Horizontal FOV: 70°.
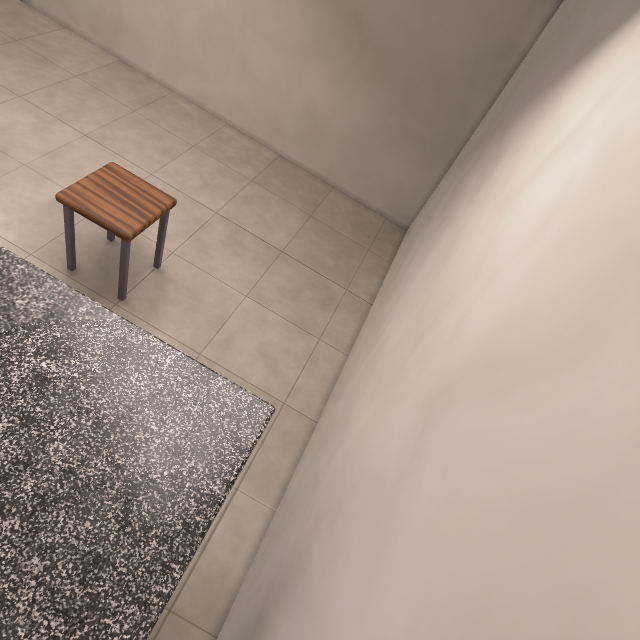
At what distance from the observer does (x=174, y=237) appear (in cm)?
276.3

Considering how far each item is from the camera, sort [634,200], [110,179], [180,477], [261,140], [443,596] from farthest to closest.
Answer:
[261,140], [110,179], [180,477], [634,200], [443,596]

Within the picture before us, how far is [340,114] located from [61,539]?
3.162 m

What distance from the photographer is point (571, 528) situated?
0.402m

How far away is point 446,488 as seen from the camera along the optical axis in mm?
658

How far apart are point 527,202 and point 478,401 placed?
0.573 meters

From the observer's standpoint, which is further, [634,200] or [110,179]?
[110,179]

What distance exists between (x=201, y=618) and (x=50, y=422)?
3.603ft

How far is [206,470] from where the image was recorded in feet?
3.603

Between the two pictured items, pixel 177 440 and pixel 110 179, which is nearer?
pixel 177 440

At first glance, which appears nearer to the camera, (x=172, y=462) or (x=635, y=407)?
(x=635, y=407)

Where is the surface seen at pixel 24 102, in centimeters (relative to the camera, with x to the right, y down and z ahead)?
(-193.1, -142.1, 299.2)

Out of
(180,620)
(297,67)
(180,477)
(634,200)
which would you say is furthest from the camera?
(297,67)

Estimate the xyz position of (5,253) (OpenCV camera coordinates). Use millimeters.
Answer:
(-858, -181, 1249)

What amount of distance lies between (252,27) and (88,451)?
10.350ft

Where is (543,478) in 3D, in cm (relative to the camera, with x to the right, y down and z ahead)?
(23.1, 16.4, 47.3)

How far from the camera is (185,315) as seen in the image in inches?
96.72

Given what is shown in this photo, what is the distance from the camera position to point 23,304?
118.0cm

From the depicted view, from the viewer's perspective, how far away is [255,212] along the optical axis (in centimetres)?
317.6

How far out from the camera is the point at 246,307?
2.642 meters

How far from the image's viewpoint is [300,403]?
7.840ft

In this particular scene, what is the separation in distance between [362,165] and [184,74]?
156.6 cm

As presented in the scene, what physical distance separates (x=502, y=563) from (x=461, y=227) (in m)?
1.351
